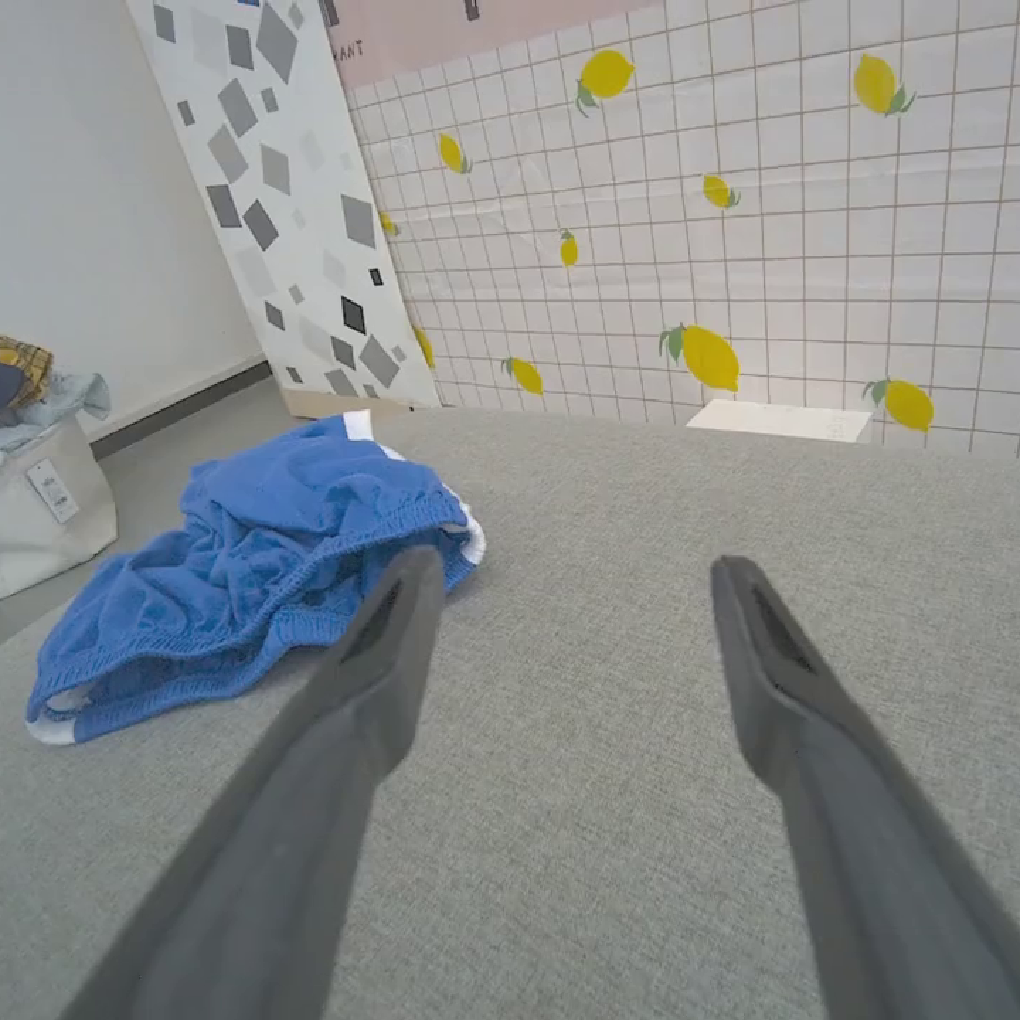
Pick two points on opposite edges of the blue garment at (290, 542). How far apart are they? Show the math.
True size ≈ 18.9 cm
Edges: (38, 670), (433, 471)
Apparent size = sqrt((433 - 38)^2 + (670 - 471)^2) = 442 px
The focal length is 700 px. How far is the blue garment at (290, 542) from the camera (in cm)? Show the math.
Depth = focal length * true size / apparent size = 700 * 18.9 / 442 = 29.9 cm
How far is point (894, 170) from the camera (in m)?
0.715
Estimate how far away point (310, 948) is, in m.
0.064
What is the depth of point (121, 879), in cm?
23.7
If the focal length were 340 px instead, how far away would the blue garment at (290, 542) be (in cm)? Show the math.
Depth = focal length * true size / apparent size = 340 * 18.9 / 442 = 14.5 cm
